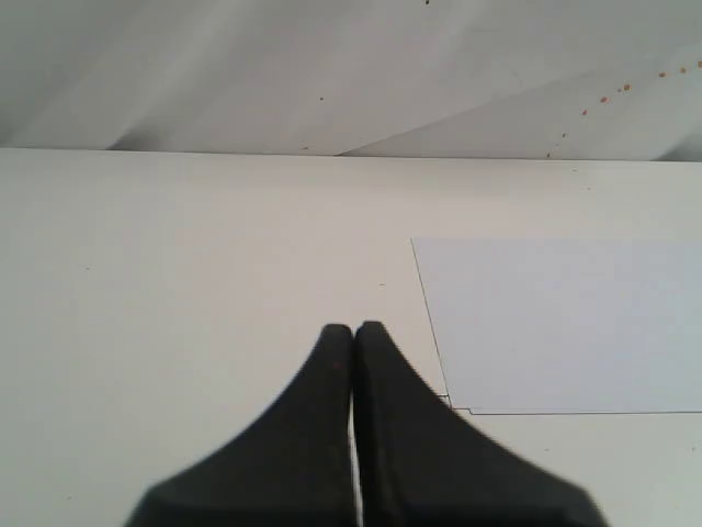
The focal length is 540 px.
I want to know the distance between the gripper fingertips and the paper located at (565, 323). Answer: I'd put it at 0.364 metres.
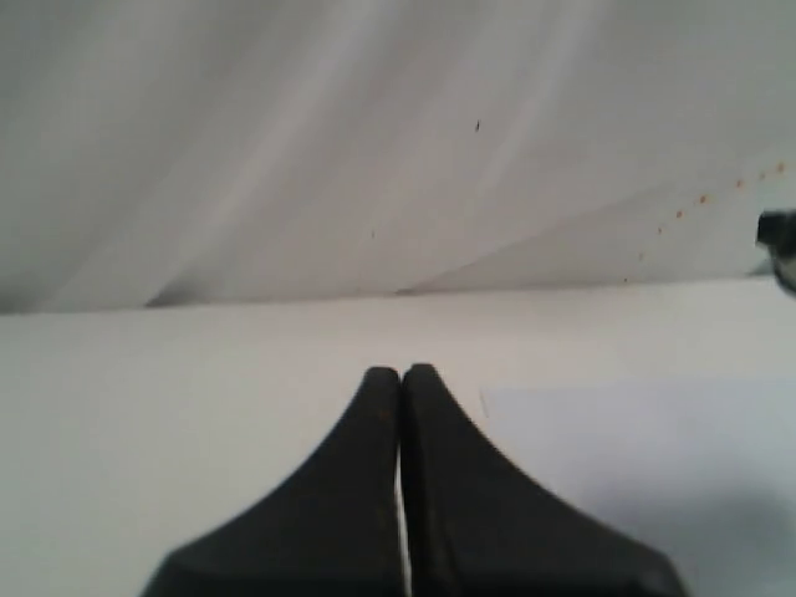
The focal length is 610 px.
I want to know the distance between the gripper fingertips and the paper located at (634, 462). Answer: I'd put it at 0.399 metres.
